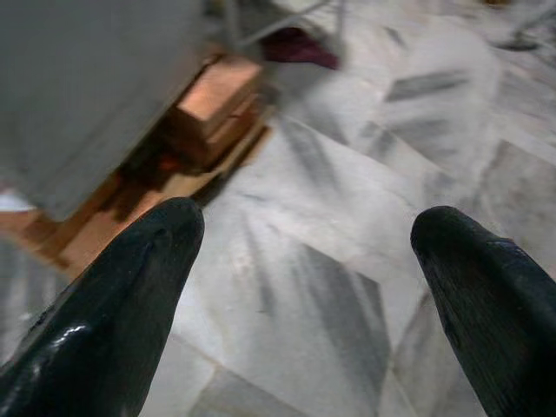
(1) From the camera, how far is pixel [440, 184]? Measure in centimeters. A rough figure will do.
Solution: 96
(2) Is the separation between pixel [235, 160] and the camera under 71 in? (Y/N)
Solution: Y.
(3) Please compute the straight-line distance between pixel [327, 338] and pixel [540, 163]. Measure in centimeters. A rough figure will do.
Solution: 85
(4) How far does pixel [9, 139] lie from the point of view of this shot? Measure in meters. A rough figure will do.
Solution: 0.40
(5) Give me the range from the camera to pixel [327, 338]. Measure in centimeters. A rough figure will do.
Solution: 76
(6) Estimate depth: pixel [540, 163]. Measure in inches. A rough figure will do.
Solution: 41
